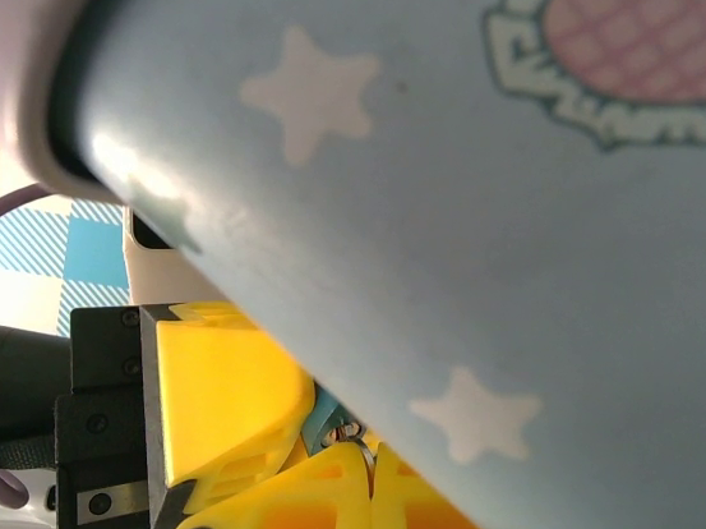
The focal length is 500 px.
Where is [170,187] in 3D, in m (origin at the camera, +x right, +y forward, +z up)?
(-0.020, 0.056, 0.009)

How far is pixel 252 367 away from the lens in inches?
3.89

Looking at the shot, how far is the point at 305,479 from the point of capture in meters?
0.075

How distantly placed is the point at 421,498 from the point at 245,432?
4.0 centimetres

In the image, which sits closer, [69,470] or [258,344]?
[258,344]

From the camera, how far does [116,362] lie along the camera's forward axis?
0.495ft

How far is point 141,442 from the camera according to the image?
149 mm

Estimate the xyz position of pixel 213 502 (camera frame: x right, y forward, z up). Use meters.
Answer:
(-0.031, 0.110, -0.053)

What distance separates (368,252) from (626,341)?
0.025 m

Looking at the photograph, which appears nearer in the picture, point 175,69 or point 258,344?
point 175,69

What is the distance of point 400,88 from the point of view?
48 millimetres

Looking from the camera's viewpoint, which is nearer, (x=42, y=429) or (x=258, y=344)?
(x=258, y=344)

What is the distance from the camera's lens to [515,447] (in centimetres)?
4.8

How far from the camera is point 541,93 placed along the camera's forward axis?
46mm

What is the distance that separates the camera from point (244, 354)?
0.100 meters

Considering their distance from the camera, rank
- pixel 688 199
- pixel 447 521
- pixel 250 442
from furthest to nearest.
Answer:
pixel 250 442 > pixel 447 521 > pixel 688 199

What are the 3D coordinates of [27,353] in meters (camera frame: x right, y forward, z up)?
(-0.135, 0.208, -0.037)

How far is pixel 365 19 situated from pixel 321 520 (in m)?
0.063

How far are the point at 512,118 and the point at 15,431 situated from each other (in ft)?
0.740

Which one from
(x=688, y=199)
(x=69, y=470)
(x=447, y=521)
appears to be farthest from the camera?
(x=69, y=470)

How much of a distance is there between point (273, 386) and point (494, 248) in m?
0.063

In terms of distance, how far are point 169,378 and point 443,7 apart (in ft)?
0.286

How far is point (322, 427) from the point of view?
0.313 ft
